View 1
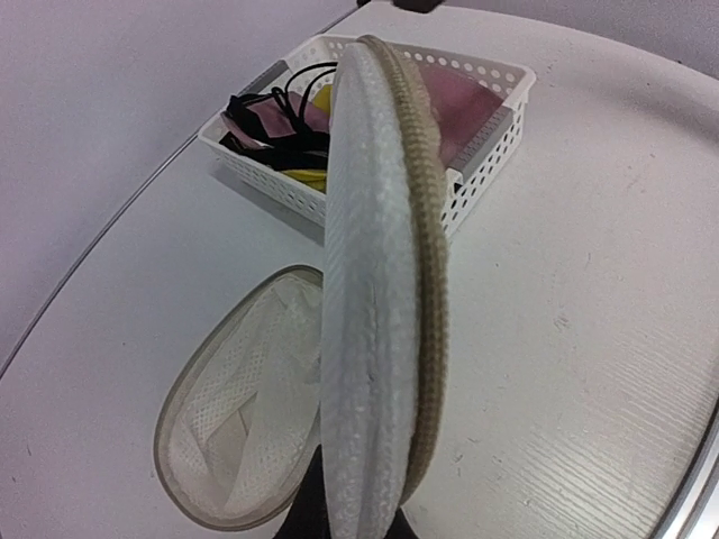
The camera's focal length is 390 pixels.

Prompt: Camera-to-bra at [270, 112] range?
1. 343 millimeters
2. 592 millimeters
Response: 1.

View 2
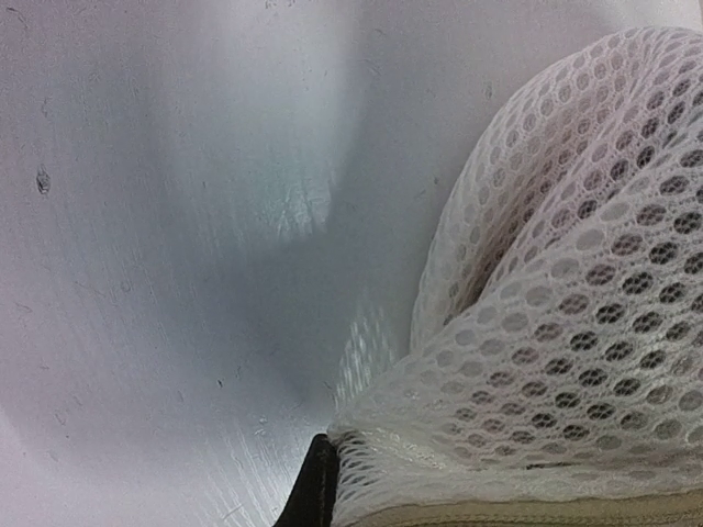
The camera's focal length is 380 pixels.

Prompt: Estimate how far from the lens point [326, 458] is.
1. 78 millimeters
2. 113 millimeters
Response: 1.

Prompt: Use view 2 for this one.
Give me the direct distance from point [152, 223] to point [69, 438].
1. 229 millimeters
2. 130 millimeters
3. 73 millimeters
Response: 3.

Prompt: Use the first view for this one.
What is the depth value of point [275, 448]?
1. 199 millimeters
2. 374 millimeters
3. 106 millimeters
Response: 1.

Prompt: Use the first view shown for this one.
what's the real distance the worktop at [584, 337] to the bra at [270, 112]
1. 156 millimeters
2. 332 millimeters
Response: 2.

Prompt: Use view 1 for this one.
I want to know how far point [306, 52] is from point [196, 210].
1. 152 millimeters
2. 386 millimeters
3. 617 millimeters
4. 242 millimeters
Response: 4.

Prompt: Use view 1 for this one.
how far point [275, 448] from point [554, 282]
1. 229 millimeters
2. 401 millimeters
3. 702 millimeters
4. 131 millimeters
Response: 1.

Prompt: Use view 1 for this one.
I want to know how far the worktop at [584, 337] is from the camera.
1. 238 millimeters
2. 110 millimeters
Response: 1.

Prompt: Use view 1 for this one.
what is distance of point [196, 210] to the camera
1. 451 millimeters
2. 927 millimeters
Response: 1.

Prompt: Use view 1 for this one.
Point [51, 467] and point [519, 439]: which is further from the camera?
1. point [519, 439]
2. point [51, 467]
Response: 2.

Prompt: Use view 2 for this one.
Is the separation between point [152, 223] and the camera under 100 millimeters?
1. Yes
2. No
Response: 1.

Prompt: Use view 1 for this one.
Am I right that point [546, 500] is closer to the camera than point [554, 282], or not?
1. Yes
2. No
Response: 1.

